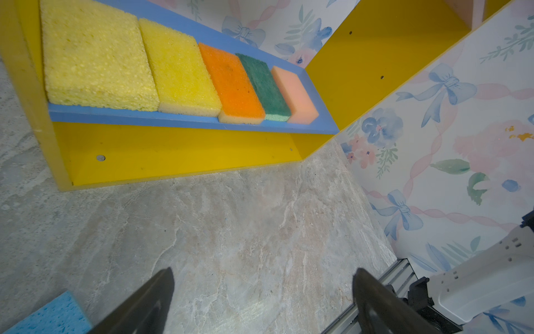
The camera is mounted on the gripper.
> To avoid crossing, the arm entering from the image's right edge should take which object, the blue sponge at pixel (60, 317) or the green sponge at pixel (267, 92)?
the green sponge
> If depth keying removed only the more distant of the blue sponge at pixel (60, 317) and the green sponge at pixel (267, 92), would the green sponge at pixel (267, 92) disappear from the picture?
yes
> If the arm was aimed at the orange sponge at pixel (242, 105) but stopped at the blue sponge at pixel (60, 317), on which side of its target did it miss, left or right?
left
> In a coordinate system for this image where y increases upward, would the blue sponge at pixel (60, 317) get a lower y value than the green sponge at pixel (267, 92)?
yes
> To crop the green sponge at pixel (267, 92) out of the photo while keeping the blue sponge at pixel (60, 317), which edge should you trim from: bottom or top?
top
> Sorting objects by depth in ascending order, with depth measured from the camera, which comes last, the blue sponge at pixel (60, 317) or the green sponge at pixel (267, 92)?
the green sponge
